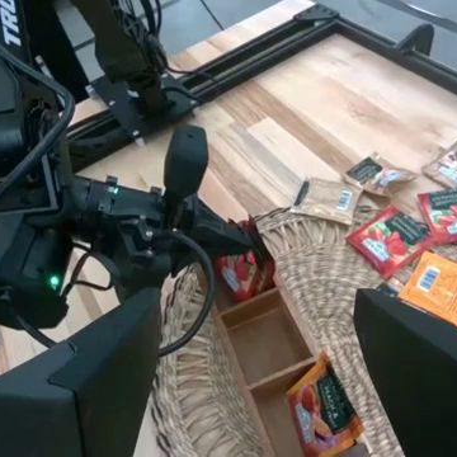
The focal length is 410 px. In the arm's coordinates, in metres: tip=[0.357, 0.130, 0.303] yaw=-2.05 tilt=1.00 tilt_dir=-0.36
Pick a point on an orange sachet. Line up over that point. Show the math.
Orange sachet: at (319, 406)
Spot straight below the gripper: below the image
Error right in the image ≈ 0.022 m
Error up in the image ≈ 0.031 m
Image right, in the arm's axes = (cos(yaw), sin(yaw)) = (cos(-2.05), sin(-2.05)) = (-0.461, -0.887)
Image up, in the arm's axes = (-sin(yaw), cos(yaw)) = (0.887, -0.461)
Move = error right · image right + error up · image up = 0.022 · (-0.461, -0.887) + 0.031 · (0.887, -0.461) = (0.017, -0.034) m
Goal = tip + move = (0.357, 0.130) + (0.017, -0.034) = (0.374, 0.096) m
Length of the move = √(0.017² + (-0.034)²) = 0.038 m
Already lined up (within 0.02 m)? 0.038 ≥ 0.02, so no
